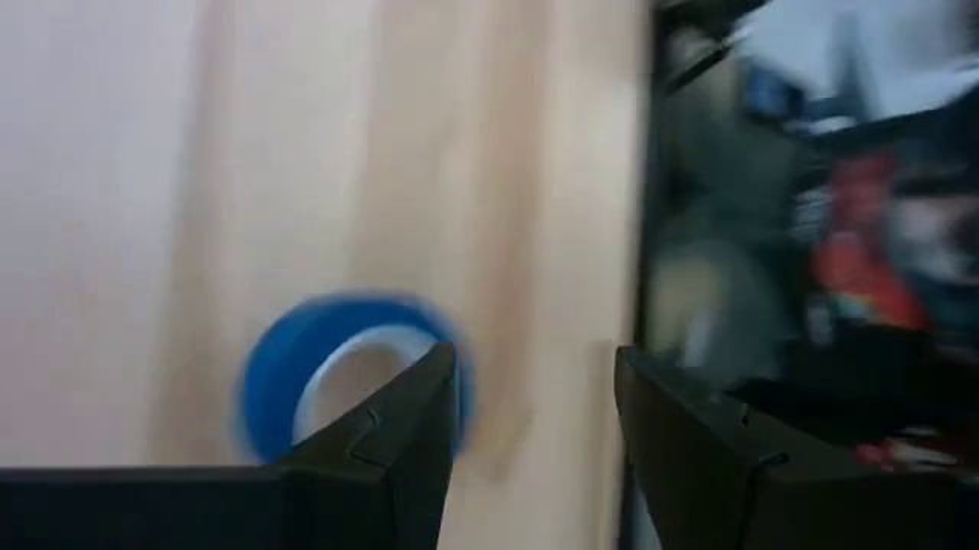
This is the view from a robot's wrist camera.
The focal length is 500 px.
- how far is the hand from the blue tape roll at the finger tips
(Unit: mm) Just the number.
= 64
